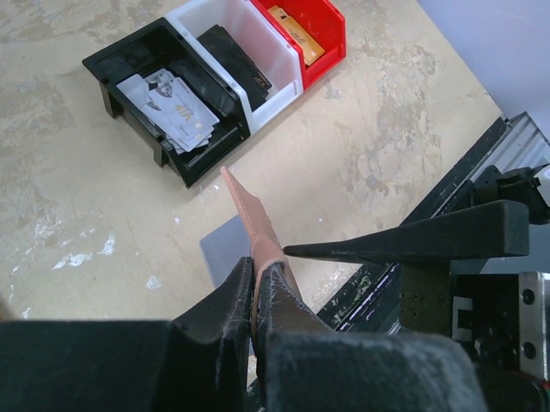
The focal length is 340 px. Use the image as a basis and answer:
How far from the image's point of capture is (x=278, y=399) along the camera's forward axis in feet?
0.10

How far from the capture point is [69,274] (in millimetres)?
388

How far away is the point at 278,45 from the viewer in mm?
480

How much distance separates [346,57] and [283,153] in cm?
24.7

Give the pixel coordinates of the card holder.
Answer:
(251, 210)

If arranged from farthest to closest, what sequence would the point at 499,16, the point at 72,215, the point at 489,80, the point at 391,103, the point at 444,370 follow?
the point at 489,80 → the point at 499,16 → the point at 391,103 → the point at 72,215 → the point at 444,370

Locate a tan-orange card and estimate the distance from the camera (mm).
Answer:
[292, 24], 572 mm

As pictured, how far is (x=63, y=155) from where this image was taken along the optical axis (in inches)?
16.37

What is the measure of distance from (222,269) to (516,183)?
1.519ft

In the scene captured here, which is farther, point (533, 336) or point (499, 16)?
point (499, 16)

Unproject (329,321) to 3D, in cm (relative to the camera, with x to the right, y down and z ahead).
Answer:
(7.3, 16.4, 48.5)

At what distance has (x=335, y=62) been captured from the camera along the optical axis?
565mm

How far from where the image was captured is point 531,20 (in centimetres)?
63.7

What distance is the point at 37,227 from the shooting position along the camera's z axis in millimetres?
388

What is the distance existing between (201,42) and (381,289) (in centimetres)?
46.8

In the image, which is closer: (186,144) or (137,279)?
(137,279)

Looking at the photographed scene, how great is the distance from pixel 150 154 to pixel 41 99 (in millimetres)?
149

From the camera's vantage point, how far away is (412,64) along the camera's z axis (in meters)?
0.67

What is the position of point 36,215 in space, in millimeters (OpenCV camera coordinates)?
(-287, 7, 391)
